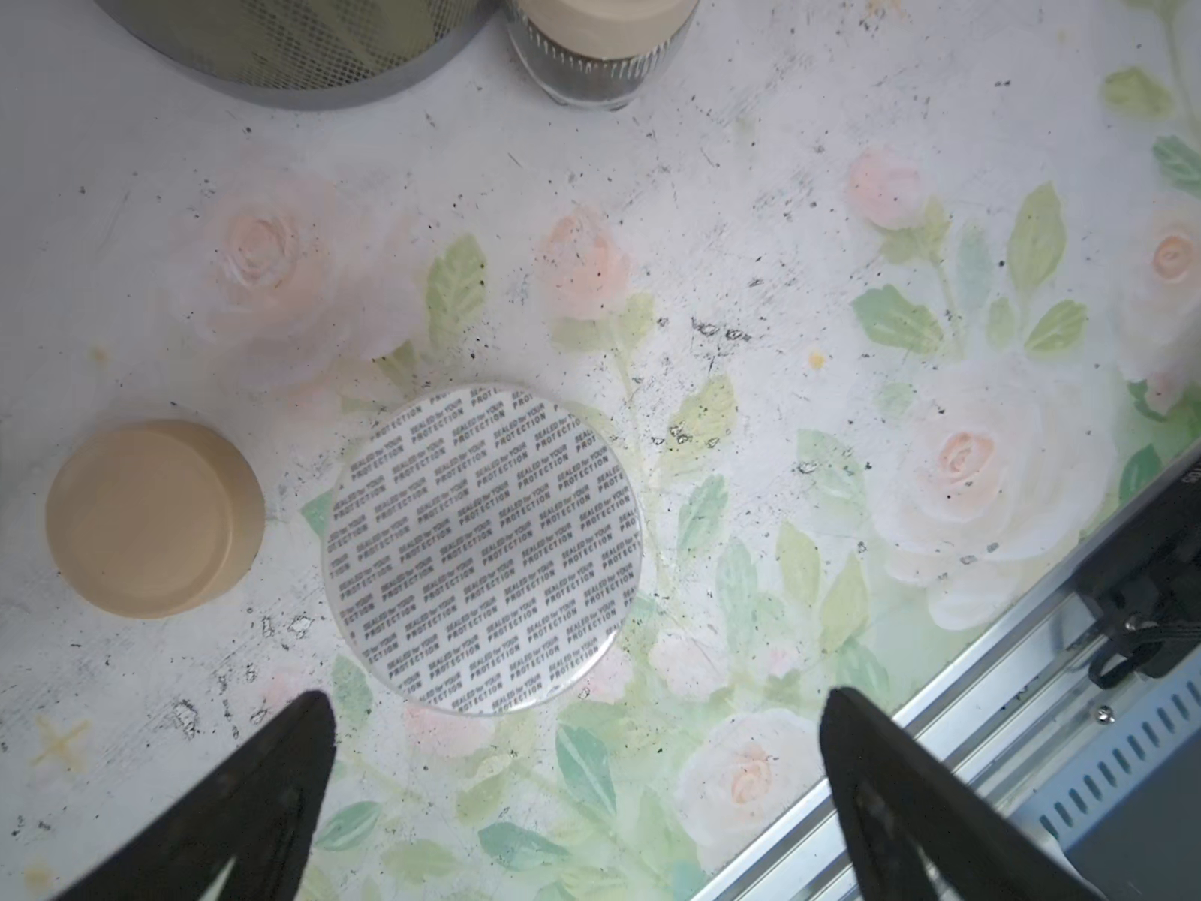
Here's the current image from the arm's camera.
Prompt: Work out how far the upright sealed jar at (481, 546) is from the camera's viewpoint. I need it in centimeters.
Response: 13.3 centimeters

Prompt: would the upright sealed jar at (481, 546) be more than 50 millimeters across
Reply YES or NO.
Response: YES

